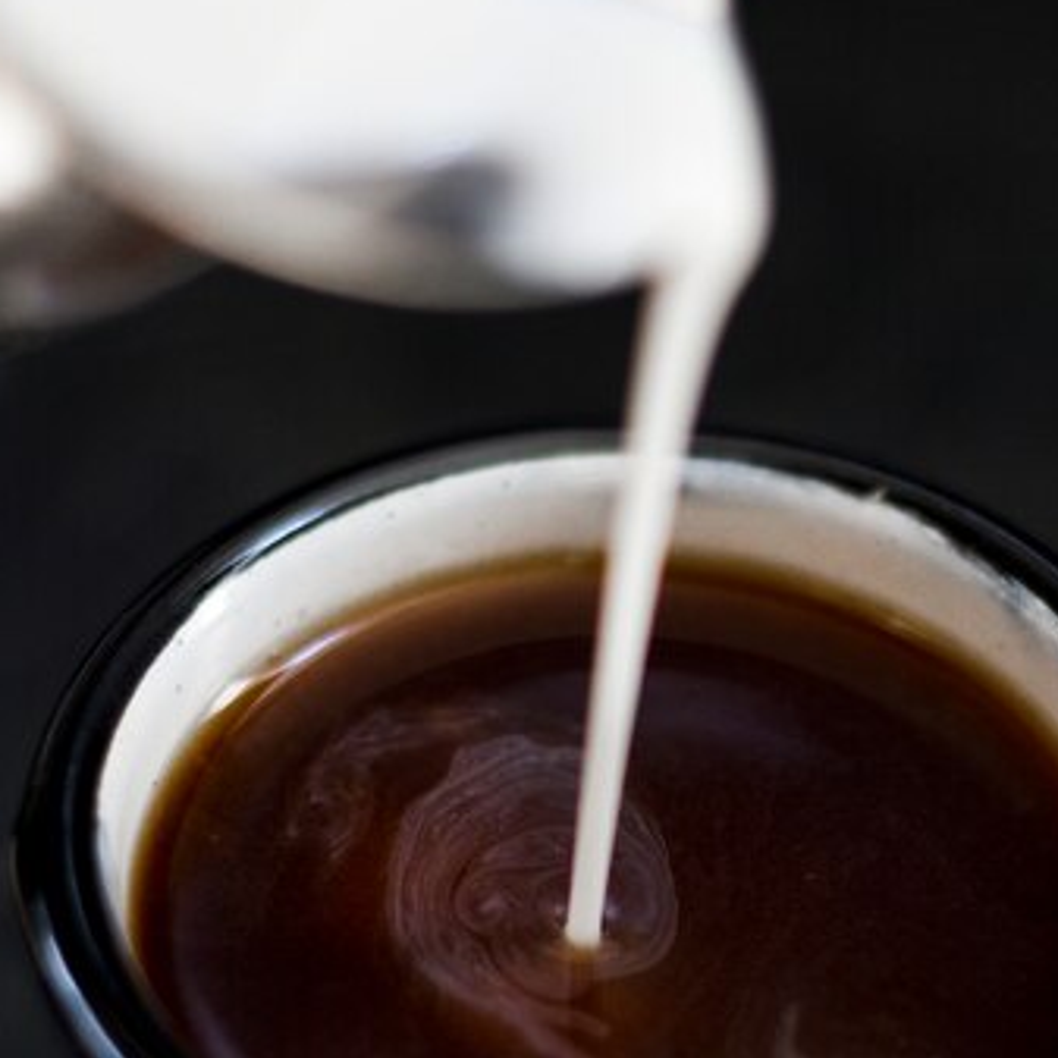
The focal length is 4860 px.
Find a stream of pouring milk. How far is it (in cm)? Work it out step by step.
Position in the image: (642, 557)
Edges: (572, 946), (698, 262)
Apparent span = sqrt((698 - 572)^2 + (946 - 262)^2) = 696 px
Physical span: about 5.1 cm
Distance from the camera = focal length * physical span / apparent span = 4860 * 5.1 / 696 = 35.6 cm
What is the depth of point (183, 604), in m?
0.375
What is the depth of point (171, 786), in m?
0.384
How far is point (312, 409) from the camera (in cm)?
48.9
